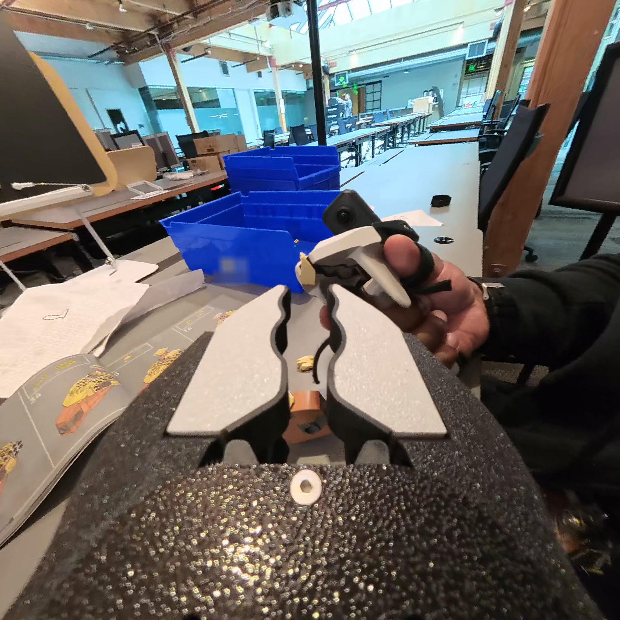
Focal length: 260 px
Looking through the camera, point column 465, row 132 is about 135.2 inches away.
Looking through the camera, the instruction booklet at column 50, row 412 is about 9.0 inches away.
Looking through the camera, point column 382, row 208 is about 35.1 inches away.
